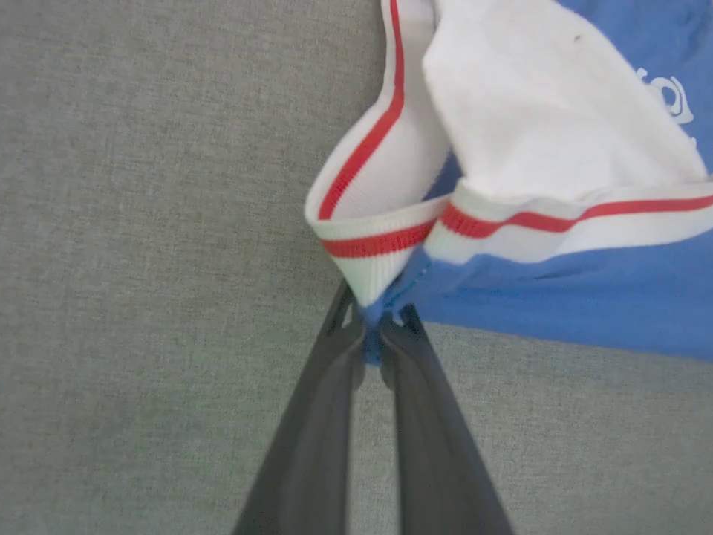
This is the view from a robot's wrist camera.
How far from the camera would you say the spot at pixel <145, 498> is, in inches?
5.7 in or so.
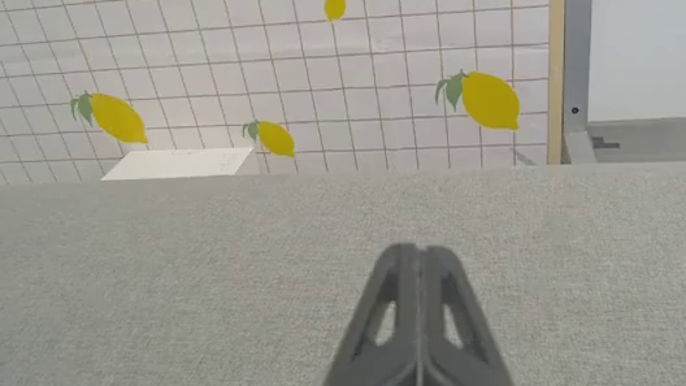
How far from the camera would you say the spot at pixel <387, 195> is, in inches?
16.3 in or so.
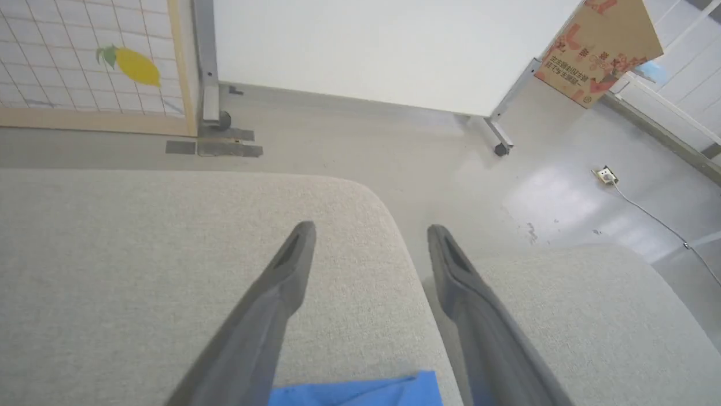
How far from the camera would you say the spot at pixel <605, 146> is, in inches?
64.8 in or so.
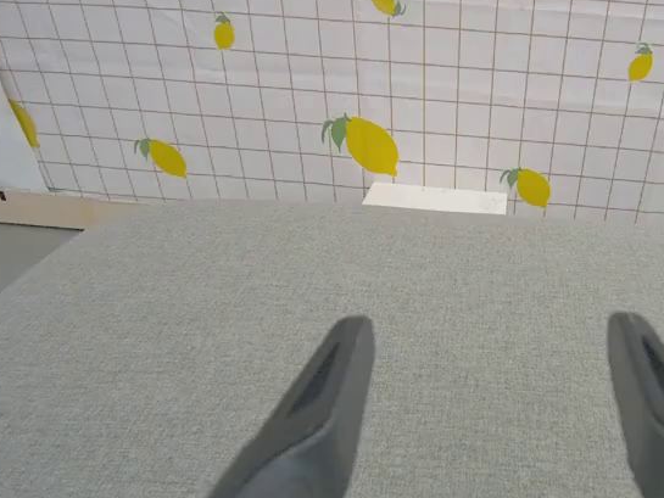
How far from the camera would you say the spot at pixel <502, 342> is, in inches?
11.7 in or so.
